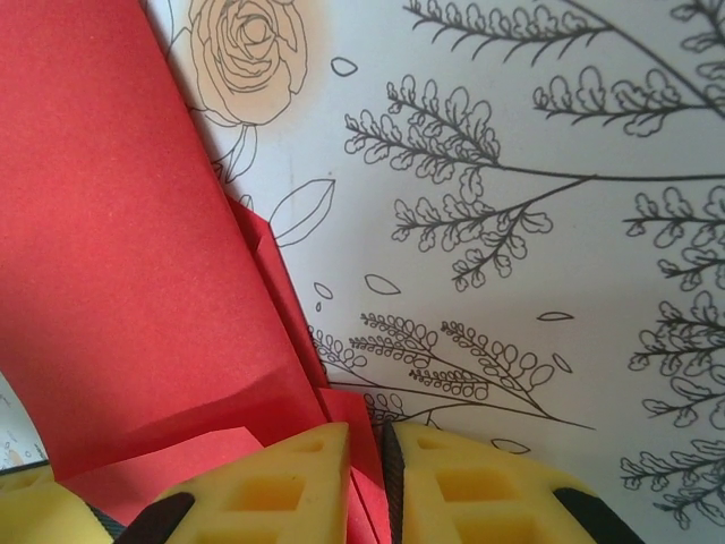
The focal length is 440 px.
The estimated depth of the paper @ (114, 261) from the camera is 101 millimetres.
Relative to the camera, the spot at (627, 419) sits at a depth of 67 millimetres.
From the camera, the spot at (213, 281) is more distant than the spot at (539, 218) by 30 millimetres.
A straight line from the spot at (539, 218) to the spot at (627, 419) would be 34 millimetres long.
As the crow flies, the spot at (408, 290) to the spot at (254, 419) is 50 millimetres.
Out of the spot at (254, 419) and the spot at (408, 290), closest to the camera is the spot at (408, 290).
